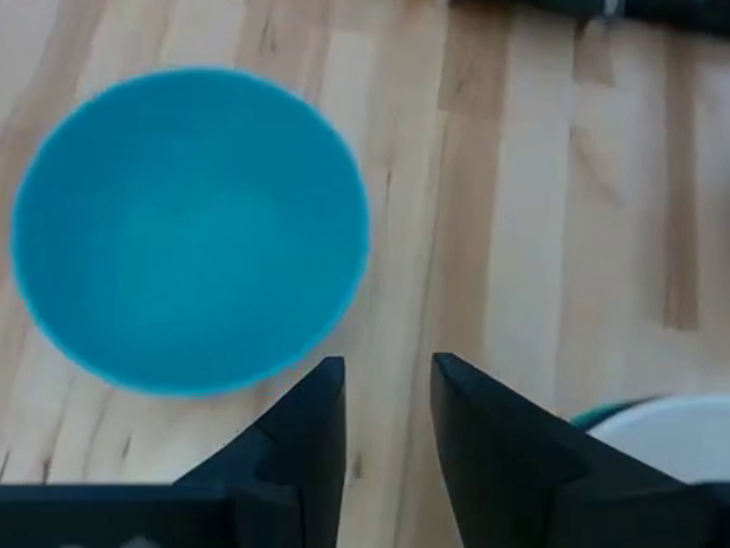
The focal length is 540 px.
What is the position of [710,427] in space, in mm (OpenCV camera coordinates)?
(124, 55, 197)

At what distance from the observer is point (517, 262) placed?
0.322 metres

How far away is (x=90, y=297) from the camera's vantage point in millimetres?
242

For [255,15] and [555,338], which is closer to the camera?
[555,338]

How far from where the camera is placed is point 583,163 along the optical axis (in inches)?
13.69

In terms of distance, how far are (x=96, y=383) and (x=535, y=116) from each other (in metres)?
0.307

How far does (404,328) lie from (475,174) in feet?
0.354

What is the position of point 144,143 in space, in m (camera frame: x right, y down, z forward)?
(-0.109, -0.064, 0.259)

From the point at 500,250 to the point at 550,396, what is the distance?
87 mm

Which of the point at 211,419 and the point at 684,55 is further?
the point at 684,55

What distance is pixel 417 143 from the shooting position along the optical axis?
336 millimetres

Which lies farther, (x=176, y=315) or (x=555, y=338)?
(x=555, y=338)

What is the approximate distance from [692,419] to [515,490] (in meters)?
0.163

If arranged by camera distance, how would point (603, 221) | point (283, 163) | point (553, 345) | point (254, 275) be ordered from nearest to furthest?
point (283, 163) < point (254, 275) < point (553, 345) < point (603, 221)

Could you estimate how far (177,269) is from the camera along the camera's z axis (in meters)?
0.284

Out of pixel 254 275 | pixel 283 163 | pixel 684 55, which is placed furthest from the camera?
pixel 684 55

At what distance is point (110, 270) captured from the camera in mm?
260

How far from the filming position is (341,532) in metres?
0.266

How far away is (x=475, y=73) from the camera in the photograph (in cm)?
35.6

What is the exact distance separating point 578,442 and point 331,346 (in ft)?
0.751

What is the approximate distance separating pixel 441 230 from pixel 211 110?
0.146m

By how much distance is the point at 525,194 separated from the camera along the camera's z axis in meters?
0.336

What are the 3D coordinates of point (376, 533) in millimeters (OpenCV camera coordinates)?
(6, 132, 268)
